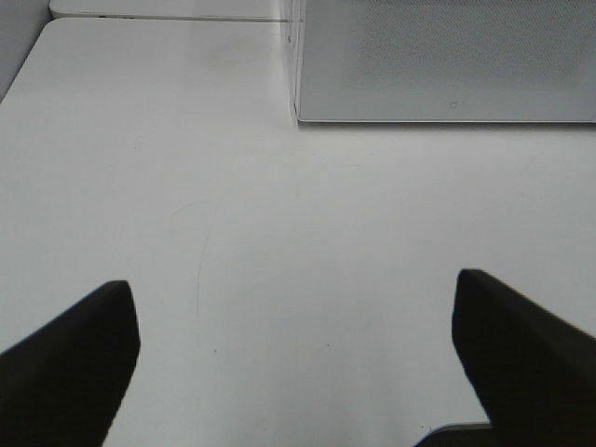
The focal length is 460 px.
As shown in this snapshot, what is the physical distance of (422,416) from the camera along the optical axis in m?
0.33

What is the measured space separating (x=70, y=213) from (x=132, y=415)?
0.21 m

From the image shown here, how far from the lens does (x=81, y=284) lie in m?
0.39

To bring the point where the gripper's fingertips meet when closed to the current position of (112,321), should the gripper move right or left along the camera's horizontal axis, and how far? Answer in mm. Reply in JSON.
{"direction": "left", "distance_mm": 42}

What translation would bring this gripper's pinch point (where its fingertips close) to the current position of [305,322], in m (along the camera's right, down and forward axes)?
(0.008, 0.066, 0.256)

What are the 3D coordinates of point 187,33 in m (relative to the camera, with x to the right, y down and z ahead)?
(-0.156, -0.244, 0.663)

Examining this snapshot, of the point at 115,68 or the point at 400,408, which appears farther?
the point at 115,68

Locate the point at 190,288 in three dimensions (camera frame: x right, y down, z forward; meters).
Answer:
(-0.090, 0.073, 0.393)

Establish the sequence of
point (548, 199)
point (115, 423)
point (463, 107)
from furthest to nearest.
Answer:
point (463, 107), point (548, 199), point (115, 423)

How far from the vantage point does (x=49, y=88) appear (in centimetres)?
56.7

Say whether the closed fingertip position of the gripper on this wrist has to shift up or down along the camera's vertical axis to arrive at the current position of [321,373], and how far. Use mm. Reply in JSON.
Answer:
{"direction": "down", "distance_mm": 98}

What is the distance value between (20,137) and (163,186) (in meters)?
0.18

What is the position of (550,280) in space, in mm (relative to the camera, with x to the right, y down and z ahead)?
(226, 69, 411)

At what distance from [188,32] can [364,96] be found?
0.31 m

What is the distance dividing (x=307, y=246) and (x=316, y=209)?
0.148 ft

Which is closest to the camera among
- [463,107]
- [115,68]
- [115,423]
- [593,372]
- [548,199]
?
[593,372]

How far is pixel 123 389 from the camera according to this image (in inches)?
4.47

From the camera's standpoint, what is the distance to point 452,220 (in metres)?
0.45

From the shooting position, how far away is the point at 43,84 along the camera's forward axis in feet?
1.88

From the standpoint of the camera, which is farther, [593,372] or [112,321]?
[112,321]

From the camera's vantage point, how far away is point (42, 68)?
0.60 meters

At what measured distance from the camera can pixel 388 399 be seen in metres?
0.34

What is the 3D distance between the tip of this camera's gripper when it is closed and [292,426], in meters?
0.24

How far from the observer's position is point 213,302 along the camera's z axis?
0.39m

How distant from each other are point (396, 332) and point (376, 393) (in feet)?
0.17

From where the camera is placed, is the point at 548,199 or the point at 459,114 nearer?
the point at 548,199

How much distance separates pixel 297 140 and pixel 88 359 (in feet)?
1.45
